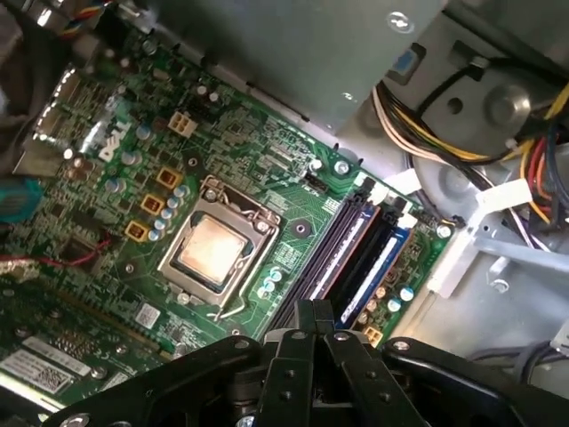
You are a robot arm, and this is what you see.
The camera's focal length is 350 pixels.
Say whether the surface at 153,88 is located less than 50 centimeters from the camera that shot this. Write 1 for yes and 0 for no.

1

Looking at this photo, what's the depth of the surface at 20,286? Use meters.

0.194 meters

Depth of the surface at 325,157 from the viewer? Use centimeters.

20.7 centimeters

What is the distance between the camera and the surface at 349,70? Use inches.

4.6 inches

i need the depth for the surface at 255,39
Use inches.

5.5 inches

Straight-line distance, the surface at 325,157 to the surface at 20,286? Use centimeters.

18.7 centimeters

